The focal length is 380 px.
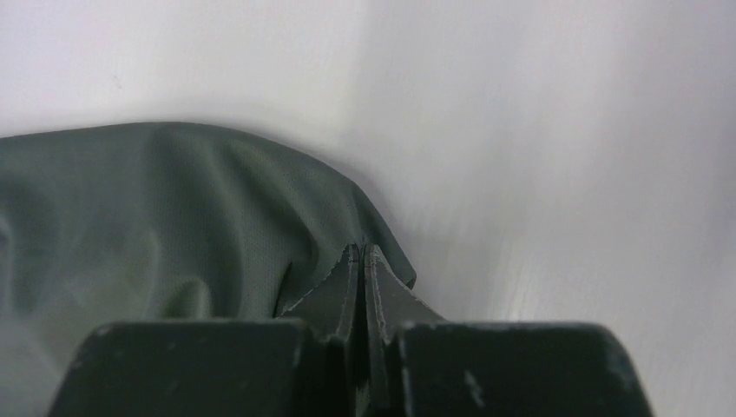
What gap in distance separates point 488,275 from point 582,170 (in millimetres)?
57

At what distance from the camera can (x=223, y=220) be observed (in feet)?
0.569

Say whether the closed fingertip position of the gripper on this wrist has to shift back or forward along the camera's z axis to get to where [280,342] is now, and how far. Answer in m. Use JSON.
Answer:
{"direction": "back", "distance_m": 0.116}

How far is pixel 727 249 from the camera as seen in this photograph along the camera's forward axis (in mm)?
140

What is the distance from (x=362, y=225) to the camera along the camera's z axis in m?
0.161

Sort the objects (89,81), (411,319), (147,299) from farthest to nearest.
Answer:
(89,81) > (147,299) > (411,319)

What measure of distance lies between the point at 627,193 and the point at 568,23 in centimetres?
7.2

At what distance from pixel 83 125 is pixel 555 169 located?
243 millimetres

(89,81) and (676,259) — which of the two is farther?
(89,81)

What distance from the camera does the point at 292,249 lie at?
0.551 feet

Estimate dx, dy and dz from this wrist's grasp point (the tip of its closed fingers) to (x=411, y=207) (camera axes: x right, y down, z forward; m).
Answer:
(0.021, -0.018, 0.017)

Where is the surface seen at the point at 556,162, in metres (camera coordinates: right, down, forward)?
(0.078, -0.020, 0.153)

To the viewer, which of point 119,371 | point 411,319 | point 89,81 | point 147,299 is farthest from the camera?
point 89,81

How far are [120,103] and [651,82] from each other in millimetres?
251

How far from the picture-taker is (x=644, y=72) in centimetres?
14.5

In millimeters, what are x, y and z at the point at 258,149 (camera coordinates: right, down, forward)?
(-49, -27, 171)

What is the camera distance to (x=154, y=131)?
18.3cm

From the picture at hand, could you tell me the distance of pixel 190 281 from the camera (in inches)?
6.86

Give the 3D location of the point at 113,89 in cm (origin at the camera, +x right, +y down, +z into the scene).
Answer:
(-13.8, -6.6, 20.2)

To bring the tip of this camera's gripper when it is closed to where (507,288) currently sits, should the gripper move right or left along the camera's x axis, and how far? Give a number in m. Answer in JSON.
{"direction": "right", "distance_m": 0.061}

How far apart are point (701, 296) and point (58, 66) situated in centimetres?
33.1

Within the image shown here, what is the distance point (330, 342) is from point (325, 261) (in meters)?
0.125

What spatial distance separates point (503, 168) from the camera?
158 mm

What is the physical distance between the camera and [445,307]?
16.4 centimetres

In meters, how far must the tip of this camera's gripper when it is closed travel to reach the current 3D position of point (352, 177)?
0.040

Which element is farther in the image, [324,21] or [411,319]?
[324,21]
